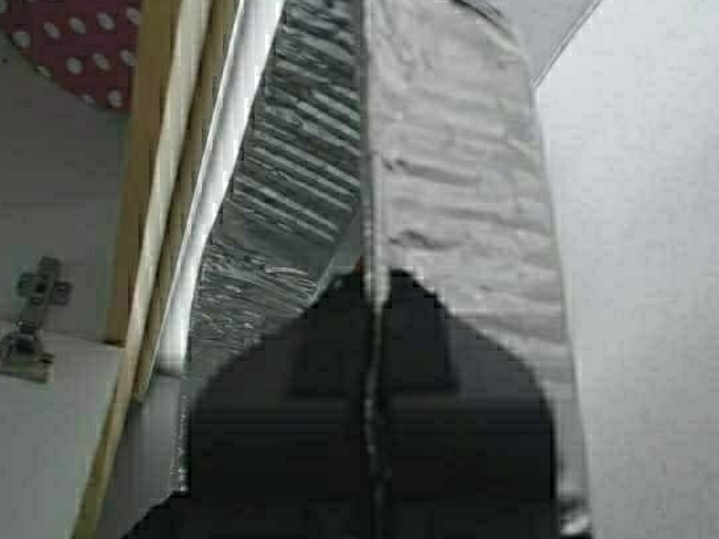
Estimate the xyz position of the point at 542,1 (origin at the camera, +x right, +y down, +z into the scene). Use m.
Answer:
(0.153, -0.224, 0.700)

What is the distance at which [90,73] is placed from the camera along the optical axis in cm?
84.3

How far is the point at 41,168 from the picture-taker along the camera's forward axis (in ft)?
2.81

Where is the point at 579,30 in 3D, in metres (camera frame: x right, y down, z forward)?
(0.190, -0.206, 0.722)

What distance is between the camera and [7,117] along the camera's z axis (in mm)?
869

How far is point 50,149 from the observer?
0.87 m

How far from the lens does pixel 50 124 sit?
2.883ft

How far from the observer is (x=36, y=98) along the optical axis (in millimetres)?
885

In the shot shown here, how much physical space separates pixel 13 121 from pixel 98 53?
12.6cm

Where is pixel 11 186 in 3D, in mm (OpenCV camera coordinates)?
(-336, -81, 839)

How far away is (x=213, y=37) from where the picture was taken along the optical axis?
81.9 centimetres

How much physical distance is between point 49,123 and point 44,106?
0.070 feet

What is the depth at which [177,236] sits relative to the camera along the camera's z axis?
1047mm

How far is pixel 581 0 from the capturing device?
2.257 ft
